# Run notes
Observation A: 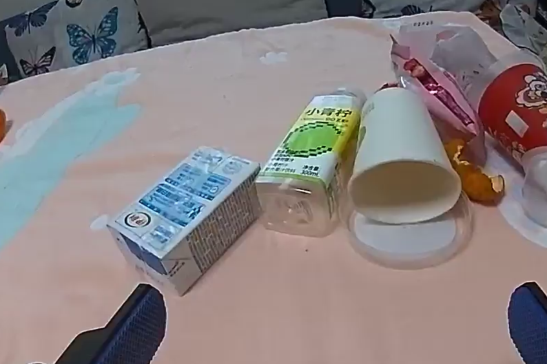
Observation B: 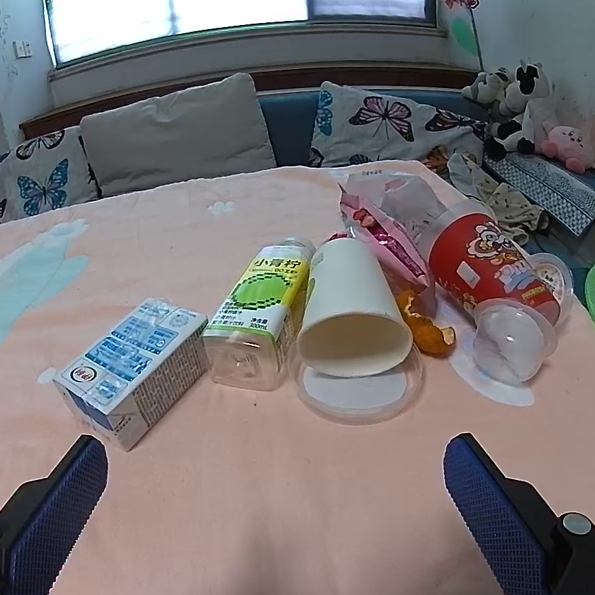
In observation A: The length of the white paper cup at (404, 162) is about 9.5 cm.
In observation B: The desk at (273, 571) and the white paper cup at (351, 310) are 15.3 cm apart.
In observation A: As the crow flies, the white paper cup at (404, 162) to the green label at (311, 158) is 7.6 cm.
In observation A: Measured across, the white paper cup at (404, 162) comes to 6.6 cm.
